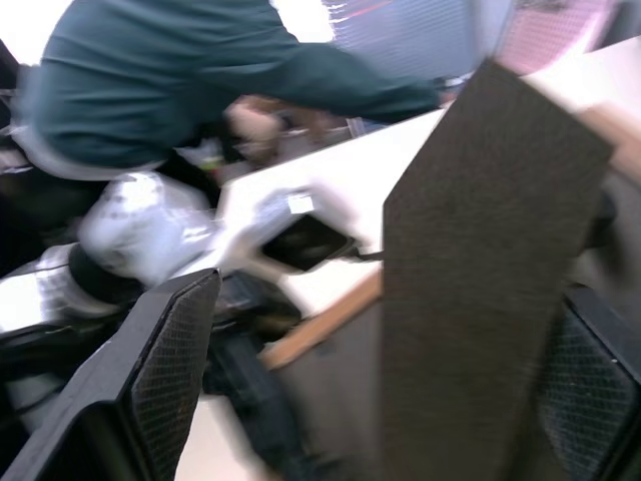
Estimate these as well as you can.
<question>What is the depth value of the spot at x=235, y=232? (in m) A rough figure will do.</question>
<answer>0.19m</answer>
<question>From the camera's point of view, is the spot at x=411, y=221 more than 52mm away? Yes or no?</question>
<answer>yes</answer>
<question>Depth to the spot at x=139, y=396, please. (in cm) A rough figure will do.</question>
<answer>6cm</answer>
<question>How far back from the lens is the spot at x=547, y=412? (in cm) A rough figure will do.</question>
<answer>8cm</answer>
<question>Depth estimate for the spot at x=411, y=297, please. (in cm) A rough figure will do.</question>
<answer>9cm</answer>
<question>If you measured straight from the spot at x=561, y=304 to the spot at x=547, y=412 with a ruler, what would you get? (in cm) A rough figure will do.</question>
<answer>2cm</answer>
